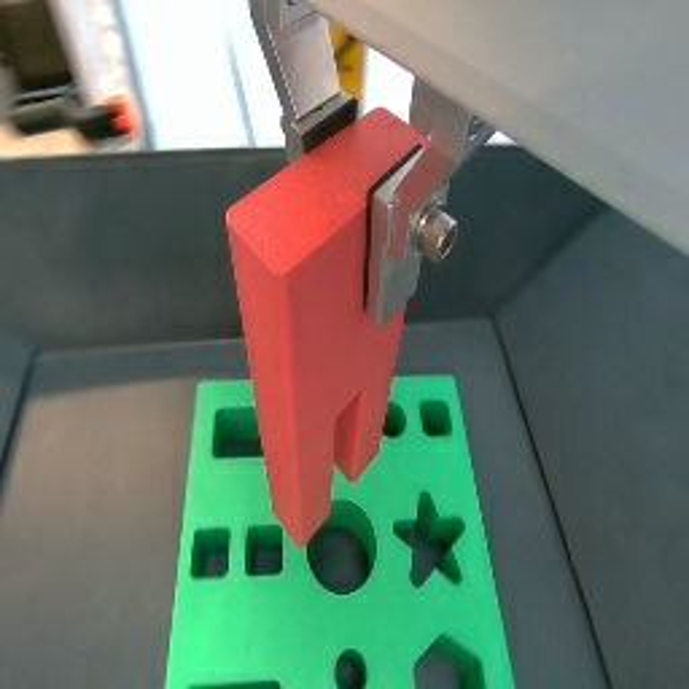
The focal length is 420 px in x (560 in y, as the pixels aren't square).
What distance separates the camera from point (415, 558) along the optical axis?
14.02 inches

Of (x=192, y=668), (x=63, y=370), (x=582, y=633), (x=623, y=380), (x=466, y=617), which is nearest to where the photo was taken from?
(x=192, y=668)

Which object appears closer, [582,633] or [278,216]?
[278,216]

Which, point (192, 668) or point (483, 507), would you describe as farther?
point (483, 507)

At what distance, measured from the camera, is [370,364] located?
0.581 feet

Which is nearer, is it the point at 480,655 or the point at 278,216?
the point at 278,216

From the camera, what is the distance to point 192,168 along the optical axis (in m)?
0.356

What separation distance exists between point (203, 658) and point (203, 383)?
0.527ft

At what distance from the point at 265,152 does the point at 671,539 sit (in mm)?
399

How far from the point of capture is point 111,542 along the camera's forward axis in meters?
0.349

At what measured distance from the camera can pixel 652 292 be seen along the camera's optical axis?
0.364 m

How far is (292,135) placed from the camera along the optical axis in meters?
0.133

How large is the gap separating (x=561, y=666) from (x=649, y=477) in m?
0.134

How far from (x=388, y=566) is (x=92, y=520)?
25.1 cm

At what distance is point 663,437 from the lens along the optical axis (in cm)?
33.6

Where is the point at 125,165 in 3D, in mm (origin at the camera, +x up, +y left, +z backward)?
(112, 176, -348)

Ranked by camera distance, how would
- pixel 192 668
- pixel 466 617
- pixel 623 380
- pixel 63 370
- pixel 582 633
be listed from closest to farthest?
pixel 192 668
pixel 466 617
pixel 582 633
pixel 623 380
pixel 63 370

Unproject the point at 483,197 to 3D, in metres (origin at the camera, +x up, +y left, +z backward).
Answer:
(0.106, -0.141, -0.402)

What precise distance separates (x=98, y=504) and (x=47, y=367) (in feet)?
0.435

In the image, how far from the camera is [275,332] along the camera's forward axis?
12.7 cm

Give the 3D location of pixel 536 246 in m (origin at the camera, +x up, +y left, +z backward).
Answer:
(0.077, -0.210, -0.437)

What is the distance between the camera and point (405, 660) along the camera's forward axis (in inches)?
11.09

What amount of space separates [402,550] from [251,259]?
0.814 ft
